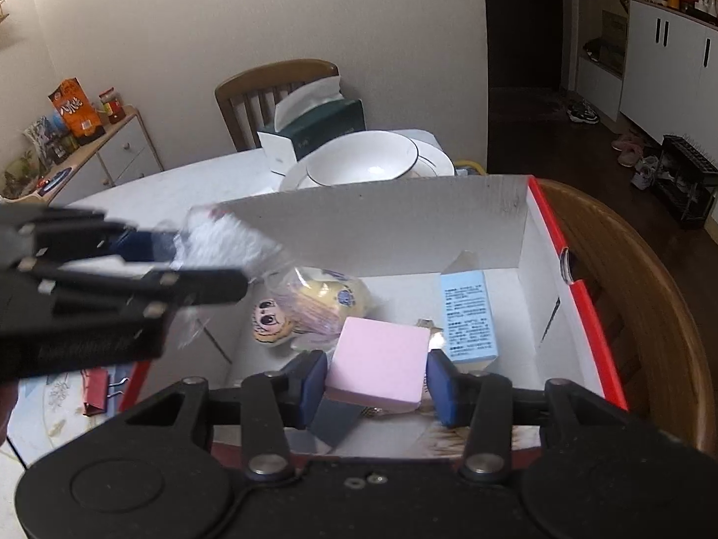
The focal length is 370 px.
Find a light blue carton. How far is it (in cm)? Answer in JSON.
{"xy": [467, 317], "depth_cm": 22.3}
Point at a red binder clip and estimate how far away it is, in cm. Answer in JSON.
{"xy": [96, 389], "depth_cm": 28.8}
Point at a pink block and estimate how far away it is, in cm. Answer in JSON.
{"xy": [378, 361], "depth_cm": 14.3}
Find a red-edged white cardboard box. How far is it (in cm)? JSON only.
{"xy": [539, 250], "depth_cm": 26.6}
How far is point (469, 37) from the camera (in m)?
1.014
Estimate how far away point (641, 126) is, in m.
1.691
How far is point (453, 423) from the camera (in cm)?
9.4
